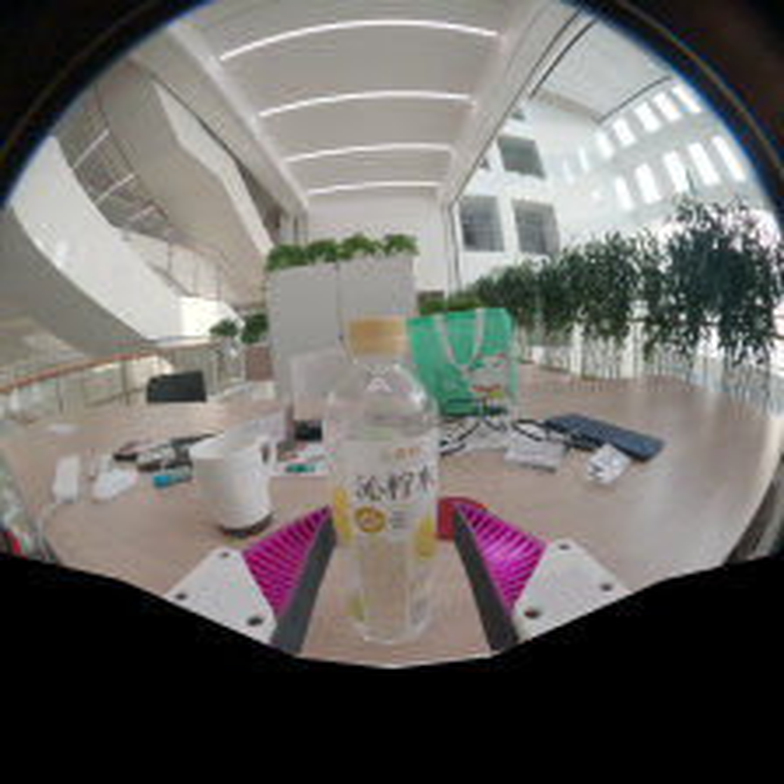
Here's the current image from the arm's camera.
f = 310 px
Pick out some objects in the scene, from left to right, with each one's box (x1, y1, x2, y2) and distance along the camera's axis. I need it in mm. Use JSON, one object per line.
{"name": "black chair", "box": [147, 371, 206, 402], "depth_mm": 1458}
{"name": "white mug", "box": [189, 430, 276, 536], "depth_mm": 281}
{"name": "green potted plant", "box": [210, 318, 242, 378], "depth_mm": 3274}
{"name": "green potted plant", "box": [242, 312, 270, 346], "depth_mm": 3206}
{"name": "green potted plant", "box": [262, 245, 308, 273], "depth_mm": 2957}
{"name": "white cabinet", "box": [266, 256, 416, 396], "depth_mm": 2988}
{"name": "green potted plant", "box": [304, 238, 340, 262], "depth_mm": 2967}
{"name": "green potted plant", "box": [340, 231, 382, 259], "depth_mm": 2975}
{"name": "green potted plant", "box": [382, 234, 420, 259], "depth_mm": 2992}
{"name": "green gift bag", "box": [406, 308, 518, 413], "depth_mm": 705}
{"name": "green potted plant", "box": [536, 248, 581, 371], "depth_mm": 2997}
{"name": "dark blue keyboard", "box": [542, 413, 665, 462], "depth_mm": 396}
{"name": "green potted plant", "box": [574, 231, 640, 378], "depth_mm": 2108}
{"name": "clear plastic packet", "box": [584, 444, 630, 486], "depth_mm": 363}

